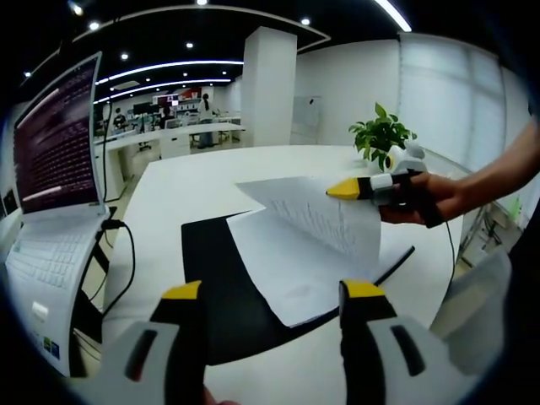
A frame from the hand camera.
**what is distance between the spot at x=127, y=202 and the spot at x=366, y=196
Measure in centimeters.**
Estimated: 258.6 cm.

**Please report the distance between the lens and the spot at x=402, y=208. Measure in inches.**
Approximately 8.7 in.

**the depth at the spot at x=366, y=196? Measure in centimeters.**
About 23.1 cm from the camera.

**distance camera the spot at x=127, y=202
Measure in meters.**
Roughly 1.798 m.

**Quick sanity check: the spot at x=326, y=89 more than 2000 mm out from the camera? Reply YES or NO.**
YES.

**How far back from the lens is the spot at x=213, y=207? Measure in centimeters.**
46.7 cm from the camera.

